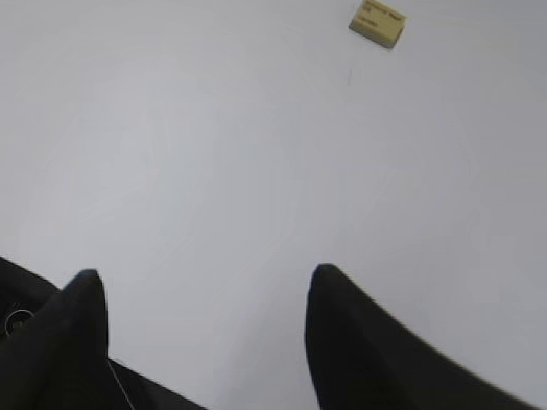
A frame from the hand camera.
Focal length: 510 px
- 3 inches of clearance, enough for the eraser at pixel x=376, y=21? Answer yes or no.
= yes
